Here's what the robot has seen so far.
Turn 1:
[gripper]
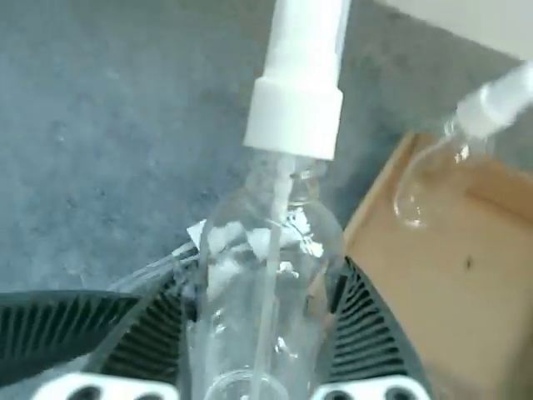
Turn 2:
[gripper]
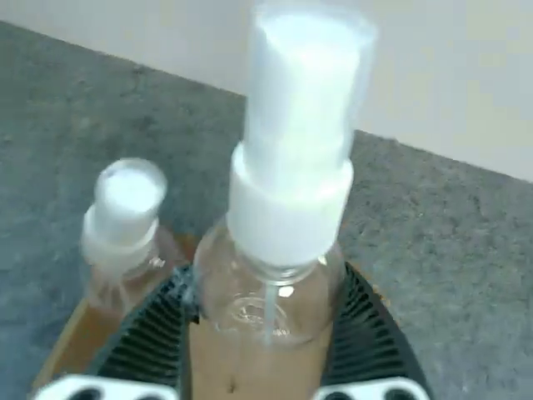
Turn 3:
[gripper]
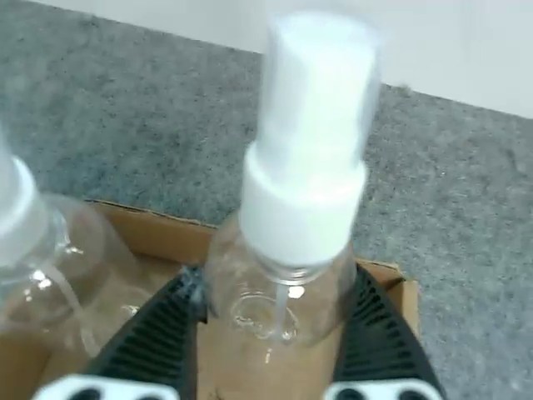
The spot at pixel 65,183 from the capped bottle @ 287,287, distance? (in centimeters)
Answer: 17.1 centimetres
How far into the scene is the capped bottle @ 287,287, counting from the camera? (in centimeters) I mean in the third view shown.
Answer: 10.2 centimetres
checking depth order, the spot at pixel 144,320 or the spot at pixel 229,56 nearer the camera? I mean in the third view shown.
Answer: The spot at pixel 144,320
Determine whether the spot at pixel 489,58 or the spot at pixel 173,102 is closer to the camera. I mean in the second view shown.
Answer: The spot at pixel 489,58
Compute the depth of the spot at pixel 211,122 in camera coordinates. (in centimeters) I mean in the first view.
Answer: 34.6 centimetres
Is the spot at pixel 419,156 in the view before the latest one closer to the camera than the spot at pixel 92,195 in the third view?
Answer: No
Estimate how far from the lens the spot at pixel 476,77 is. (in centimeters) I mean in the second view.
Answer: 26.2 centimetres
